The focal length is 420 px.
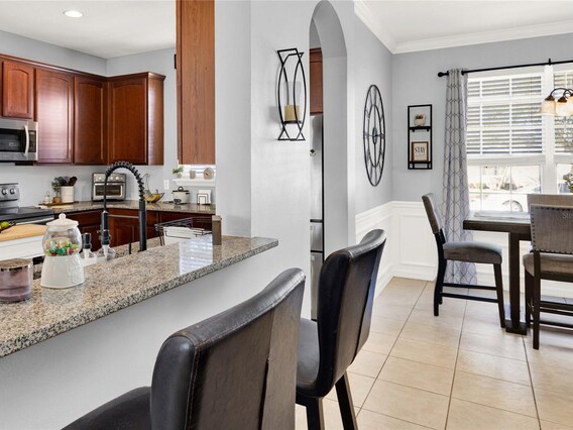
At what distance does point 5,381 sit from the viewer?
3.14ft

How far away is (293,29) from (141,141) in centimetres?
294

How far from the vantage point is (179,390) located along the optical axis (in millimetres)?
586

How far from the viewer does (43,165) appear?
430cm

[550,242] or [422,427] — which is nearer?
[422,427]

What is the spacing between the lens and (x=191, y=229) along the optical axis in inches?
93.3

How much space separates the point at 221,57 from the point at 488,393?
7.67ft

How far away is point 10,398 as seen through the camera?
3.19ft

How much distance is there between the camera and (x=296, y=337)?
3.12 ft

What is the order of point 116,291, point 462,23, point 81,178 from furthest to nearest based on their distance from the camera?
point 81,178 → point 462,23 → point 116,291

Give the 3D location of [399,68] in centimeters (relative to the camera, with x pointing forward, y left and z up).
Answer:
(495, -131, 170)

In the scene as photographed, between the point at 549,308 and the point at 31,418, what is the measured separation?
3276 millimetres

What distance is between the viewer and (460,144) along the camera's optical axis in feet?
15.0

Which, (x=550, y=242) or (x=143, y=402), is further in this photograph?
(x=550, y=242)

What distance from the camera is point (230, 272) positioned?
1.81 m

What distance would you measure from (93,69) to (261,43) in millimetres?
3854

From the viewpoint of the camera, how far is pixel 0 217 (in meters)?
3.66

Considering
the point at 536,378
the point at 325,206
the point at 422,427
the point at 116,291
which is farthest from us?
the point at 325,206

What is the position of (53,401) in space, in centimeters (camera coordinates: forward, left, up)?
(109, 60, -48)

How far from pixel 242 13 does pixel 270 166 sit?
27.4 inches

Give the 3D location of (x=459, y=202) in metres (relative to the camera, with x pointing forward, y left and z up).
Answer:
(4.62, -1.86, 0.14)

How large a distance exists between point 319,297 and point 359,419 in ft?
4.29

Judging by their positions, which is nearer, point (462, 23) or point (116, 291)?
point (116, 291)
